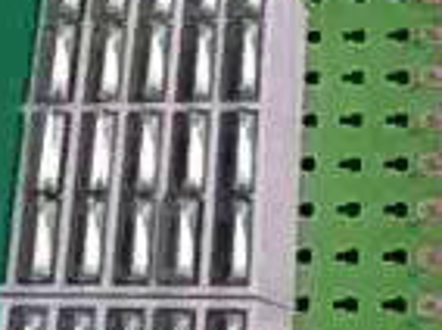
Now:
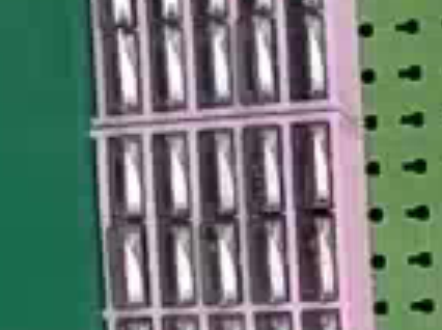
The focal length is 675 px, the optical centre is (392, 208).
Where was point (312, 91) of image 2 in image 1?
[232, 278]
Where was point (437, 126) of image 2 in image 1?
[370, 313]
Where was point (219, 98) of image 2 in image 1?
[135, 275]
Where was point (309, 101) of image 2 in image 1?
[228, 287]
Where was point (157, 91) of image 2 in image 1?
[71, 263]
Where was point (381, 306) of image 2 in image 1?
out of view
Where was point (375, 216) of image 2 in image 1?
out of view
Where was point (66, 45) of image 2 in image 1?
out of view
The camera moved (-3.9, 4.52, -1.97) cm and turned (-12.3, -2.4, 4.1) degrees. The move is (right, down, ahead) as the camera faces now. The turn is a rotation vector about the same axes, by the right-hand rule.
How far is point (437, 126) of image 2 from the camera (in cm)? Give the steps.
Match in image 1: (370, 313)
Lens distortion: small
Without the rotation = (370, 313) rotated by (12.3, 2.4, -4.1) degrees = (401, 168)
Parallax in y = 168 - 126 = 42 px
Pixels from centre = 168 - 208 = -40 px
Depth = (focal length × move down - pixels from centre × move ahead) / parallax = (675 × 4.52 - (-40) × (-1.97)) / 42 = (3051 - 78.8) / 42 = 2972.2 / 42 = 70.8 cm
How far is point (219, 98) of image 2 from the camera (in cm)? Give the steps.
Match in image 1: (135, 275)
Lens distortion: small
Without the rotation = (135, 275) rotated by (12.3, 2.4, -4.1) degrees = (167, 147)
Parallax in x = 167 - 219 = -52 px
Pixels from centre = 167 - 392 = -225 px
Depth = (focal length × move right - pixels from centre × move ahead) / parallax = (675 × (-3.9) - (-225) × (-1.97)) / (-52) = (-2632.5 - 443.25) / (-52) = -3075.75 / (-52) = 59.1 cm
